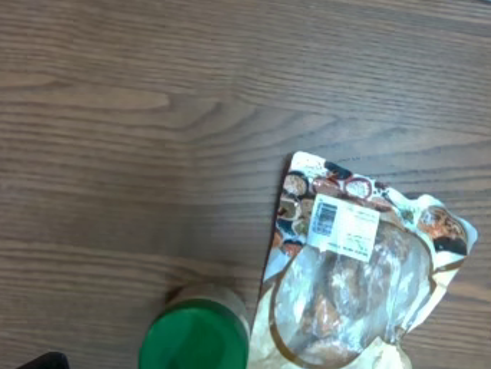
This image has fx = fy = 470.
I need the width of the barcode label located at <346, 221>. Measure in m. 0.047 m.
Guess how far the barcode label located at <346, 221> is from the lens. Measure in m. 0.340 m.
